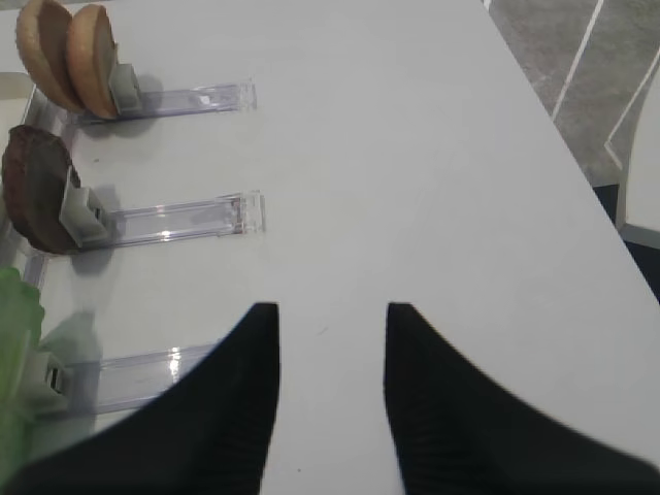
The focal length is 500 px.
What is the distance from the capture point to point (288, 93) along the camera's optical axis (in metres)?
0.471

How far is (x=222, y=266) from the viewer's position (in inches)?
13.78

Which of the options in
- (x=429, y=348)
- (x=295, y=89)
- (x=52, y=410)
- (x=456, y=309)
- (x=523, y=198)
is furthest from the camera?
(x=295, y=89)

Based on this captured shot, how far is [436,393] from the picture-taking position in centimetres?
8.1

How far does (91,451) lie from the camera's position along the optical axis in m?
0.060

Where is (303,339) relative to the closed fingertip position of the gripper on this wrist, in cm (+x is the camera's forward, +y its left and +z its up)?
(19.8, 1.8, -3.5)

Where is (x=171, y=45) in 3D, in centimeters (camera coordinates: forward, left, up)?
(51.3, 16.3, 18.8)

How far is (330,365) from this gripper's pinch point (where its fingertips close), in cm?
19.4

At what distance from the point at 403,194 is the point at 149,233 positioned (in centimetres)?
19.4

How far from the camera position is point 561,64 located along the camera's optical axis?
1802 mm

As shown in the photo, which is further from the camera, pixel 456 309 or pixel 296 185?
pixel 296 185

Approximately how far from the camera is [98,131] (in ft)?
1.407

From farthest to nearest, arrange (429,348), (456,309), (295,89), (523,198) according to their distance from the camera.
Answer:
(295,89)
(523,198)
(456,309)
(429,348)

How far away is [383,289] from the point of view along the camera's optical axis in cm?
34.2

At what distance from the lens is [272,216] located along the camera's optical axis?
379 mm

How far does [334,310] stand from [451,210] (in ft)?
0.414

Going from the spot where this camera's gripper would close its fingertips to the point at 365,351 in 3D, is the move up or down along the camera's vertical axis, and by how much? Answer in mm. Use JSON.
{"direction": "down", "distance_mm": 41}

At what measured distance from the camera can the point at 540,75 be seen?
1.753 metres

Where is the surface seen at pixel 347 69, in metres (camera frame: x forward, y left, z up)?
(0.495, -0.014, 0.159)

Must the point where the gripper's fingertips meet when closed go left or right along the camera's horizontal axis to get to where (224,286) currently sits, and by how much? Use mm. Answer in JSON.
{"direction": "left", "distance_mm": 73}

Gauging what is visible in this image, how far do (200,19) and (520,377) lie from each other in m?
0.469

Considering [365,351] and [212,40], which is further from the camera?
[212,40]

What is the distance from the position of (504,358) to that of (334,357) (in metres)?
0.106

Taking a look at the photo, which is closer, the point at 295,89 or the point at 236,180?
the point at 236,180

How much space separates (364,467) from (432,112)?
12.11 inches

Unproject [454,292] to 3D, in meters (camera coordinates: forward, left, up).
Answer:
(0.343, -0.083, -0.041)

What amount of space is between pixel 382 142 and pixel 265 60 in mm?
160
